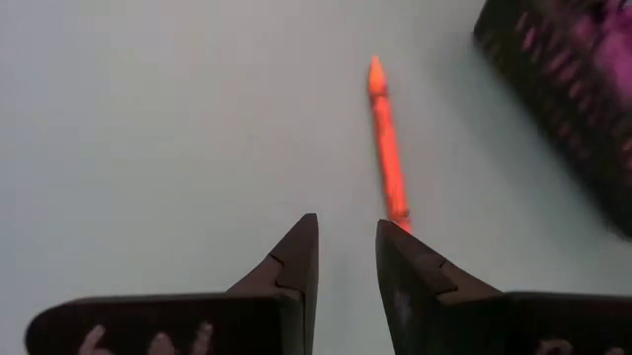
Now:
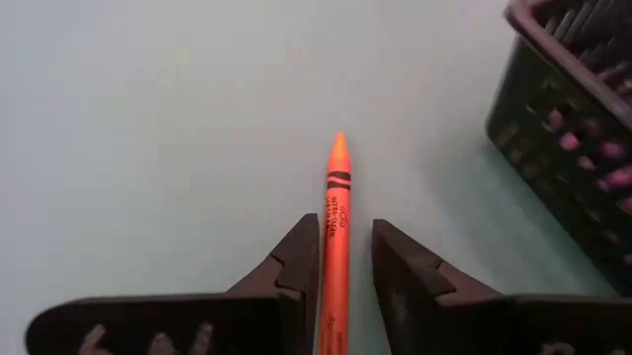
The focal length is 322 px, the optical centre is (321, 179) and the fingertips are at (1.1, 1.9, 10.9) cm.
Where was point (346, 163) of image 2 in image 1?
[384, 85]
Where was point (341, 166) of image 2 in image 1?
[380, 89]
